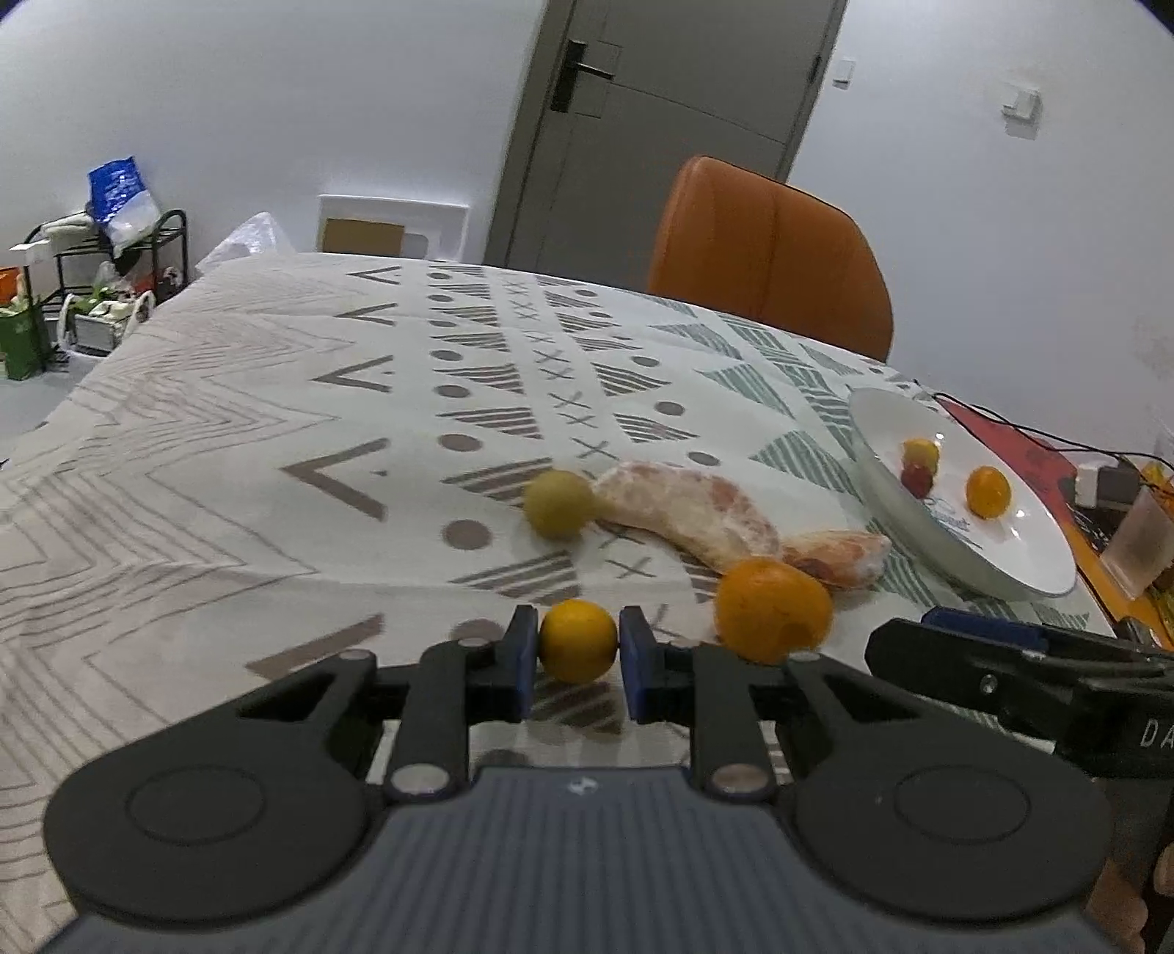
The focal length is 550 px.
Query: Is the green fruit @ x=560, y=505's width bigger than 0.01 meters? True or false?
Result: True
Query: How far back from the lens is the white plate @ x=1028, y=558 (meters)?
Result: Depth: 0.285 meters.
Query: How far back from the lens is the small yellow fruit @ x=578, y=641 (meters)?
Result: Close to 0.133 meters.
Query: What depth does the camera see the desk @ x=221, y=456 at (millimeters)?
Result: I'd say 190 millimeters.
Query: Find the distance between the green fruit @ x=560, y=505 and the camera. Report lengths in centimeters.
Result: That's 20.5 centimeters.
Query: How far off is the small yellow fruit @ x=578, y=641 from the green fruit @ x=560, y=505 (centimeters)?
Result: Around 7.9 centimeters.
